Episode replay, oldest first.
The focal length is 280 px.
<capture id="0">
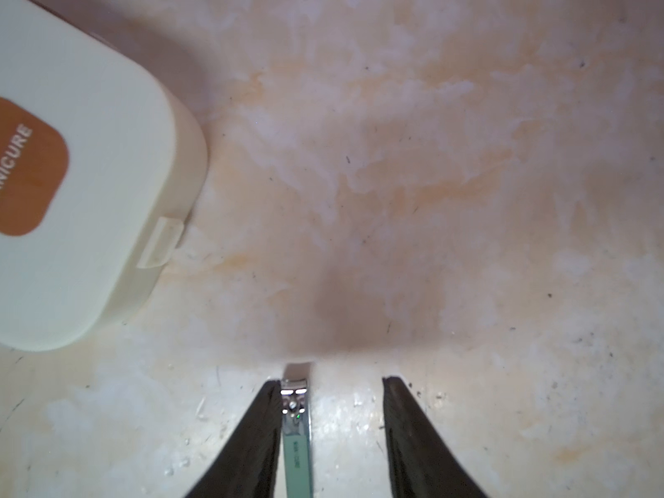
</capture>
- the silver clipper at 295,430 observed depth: 133 mm
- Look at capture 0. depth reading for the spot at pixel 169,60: 128 mm
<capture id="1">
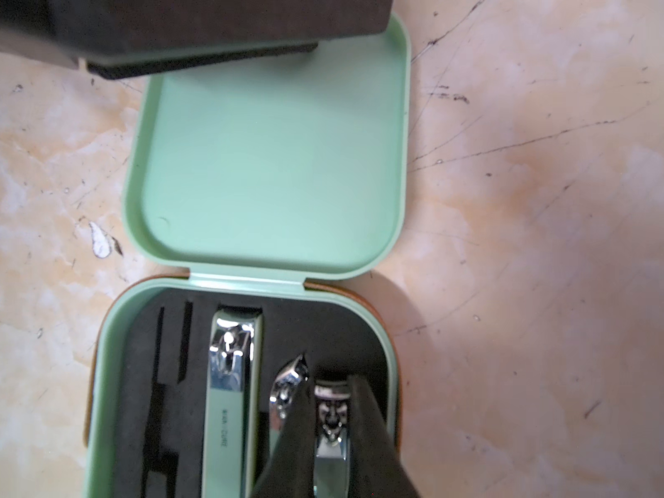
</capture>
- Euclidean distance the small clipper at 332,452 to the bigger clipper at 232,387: 43 mm
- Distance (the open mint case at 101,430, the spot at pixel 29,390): 54 mm
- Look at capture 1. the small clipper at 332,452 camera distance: 104 mm
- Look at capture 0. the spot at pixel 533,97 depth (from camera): 133 mm
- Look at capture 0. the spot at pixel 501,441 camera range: 136 mm
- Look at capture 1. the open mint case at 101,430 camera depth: 101 mm
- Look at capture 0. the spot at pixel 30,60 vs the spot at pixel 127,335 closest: the spot at pixel 30,60
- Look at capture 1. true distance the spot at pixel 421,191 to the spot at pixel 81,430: 172 mm
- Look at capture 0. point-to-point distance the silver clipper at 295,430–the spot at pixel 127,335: 89 mm
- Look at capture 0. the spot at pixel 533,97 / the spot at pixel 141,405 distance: 230 mm
